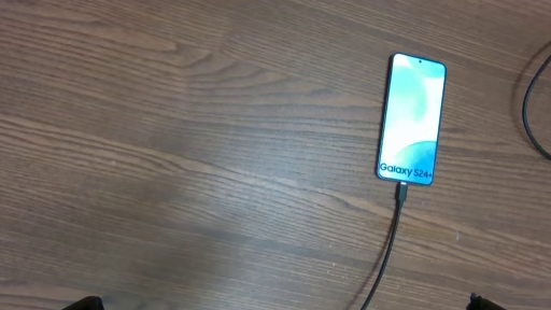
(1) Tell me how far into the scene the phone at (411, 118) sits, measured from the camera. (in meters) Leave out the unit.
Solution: 0.430
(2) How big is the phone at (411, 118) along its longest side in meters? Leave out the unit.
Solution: 0.156
